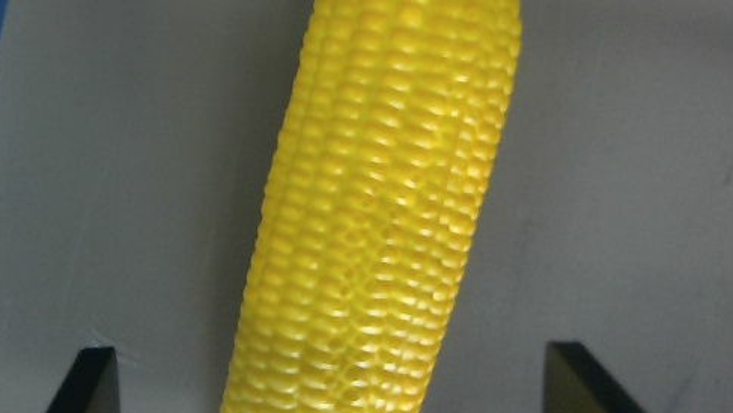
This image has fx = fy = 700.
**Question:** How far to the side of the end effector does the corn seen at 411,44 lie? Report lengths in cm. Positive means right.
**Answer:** +1.8

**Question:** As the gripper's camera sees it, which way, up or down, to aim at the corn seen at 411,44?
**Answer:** up

